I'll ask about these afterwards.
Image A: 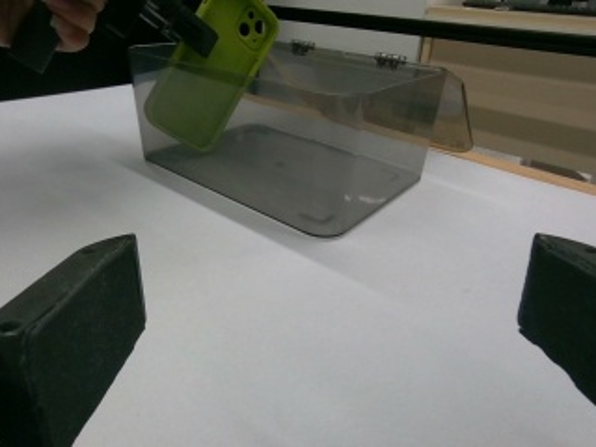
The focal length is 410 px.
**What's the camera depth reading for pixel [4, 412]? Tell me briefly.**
The z-distance from the camera to pixel [4, 412] is 5.8 cm.

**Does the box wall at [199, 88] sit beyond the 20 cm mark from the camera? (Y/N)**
Y

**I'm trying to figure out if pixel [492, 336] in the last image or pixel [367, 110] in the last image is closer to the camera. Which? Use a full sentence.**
Between pixel [492, 336] in the last image and pixel [367, 110] in the last image, the lens is nearest to pixel [492, 336] in the last image.

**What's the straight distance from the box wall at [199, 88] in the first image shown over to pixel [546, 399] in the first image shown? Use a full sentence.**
A straight line from the box wall at [199, 88] in the first image shown to pixel [546, 399] in the first image shown would be 27.6 cm long.

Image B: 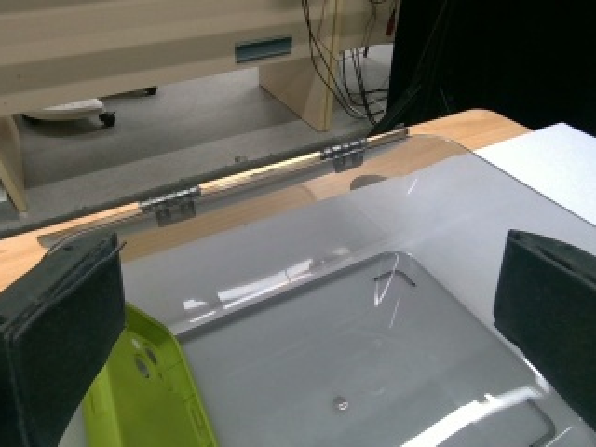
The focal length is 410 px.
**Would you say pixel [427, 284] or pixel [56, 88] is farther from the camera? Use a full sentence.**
Of pixel [427, 284] and pixel [56, 88], the one farther from the camera is pixel [56, 88].

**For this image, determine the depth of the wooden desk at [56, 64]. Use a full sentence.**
The distance from the camera to the wooden desk at [56, 64] comes out to 108.5 cm.

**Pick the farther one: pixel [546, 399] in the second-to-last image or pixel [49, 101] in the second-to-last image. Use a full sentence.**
Between pixel [546, 399] in the second-to-last image and pixel [49, 101] in the second-to-last image, the one lying at greater depth is pixel [49, 101] in the second-to-last image.

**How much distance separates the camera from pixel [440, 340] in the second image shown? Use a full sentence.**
The distance between the lens and pixel [440, 340] in the second image shown is 25.8 cm.

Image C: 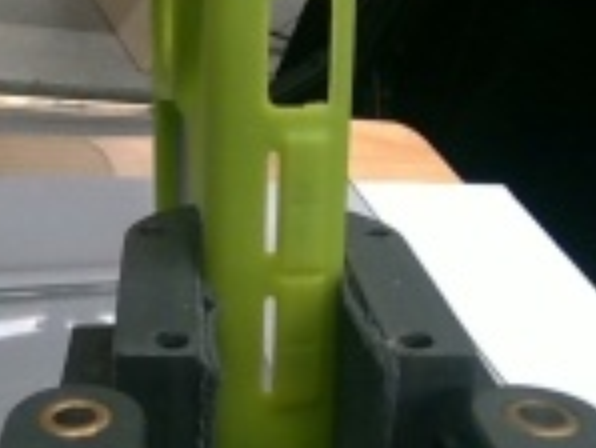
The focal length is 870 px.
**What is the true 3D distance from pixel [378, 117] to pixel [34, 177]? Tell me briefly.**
Between pixel [378, 117] and pixel [34, 177], the distance is 139.8 cm.

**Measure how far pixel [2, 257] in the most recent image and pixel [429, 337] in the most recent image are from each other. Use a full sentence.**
The real-world distance between pixel [2, 257] in the most recent image and pixel [429, 337] in the most recent image is approximately 32.4 cm.

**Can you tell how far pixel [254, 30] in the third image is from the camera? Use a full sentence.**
Pixel [254, 30] in the third image appears at a camera distance of 8.4 cm.

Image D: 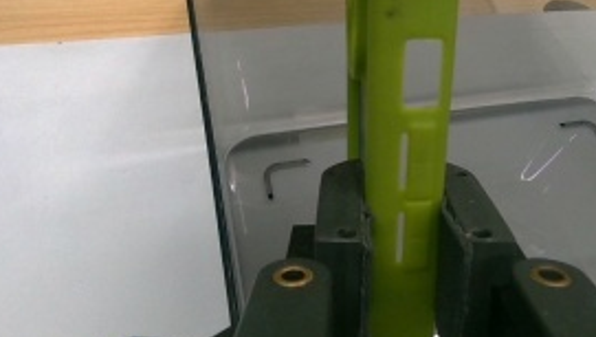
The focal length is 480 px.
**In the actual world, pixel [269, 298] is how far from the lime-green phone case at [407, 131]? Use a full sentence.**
As the crow flies, pixel [269, 298] to the lime-green phone case at [407, 131] is 3.9 cm.

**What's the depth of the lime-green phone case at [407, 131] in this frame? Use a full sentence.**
The z-distance from the camera to the lime-green phone case at [407, 131] is 8.5 cm.

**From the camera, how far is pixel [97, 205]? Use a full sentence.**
Relative to the camera, pixel [97, 205] sits at a depth of 21.4 cm.

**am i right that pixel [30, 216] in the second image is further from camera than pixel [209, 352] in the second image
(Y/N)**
Y

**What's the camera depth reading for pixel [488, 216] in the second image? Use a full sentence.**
The distance from the camera to pixel [488, 216] in the second image is 23.9 cm.

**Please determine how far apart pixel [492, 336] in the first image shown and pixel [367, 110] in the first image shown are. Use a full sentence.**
The 3D distance between pixel [492, 336] in the first image shown and pixel [367, 110] in the first image shown comes to 14.4 cm.

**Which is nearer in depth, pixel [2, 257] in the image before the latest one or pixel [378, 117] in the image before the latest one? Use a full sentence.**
In the depth comparison of pixel [2, 257] in the image before the latest one and pixel [378, 117] in the image before the latest one, the closer one is pixel [2, 257] in the image before the latest one.

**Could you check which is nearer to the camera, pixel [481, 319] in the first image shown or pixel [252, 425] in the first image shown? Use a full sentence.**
Comparing pixel [481, 319] in the first image shown and pixel [252, 425] in the first image shown, the smaller distance from the camera belongs to pixel [252, 425] in the first image shown.

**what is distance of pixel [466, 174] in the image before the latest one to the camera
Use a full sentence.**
Pixel [466, 174] in the image before the latest one has a depth from the camera of 170.6 cm.

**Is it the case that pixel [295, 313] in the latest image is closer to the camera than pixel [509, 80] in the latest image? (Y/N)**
Y

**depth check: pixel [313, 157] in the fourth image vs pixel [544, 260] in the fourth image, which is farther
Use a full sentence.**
Of pixel [313, 157] in the fourth image and pixel [544, 260] in the fourth image, the camera is farther from pixel [313, 157] in the fourth image.

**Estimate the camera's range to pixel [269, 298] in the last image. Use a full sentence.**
In camera coordinates, pixel [269, 298] in the last image has a depth of 6.9 cm.

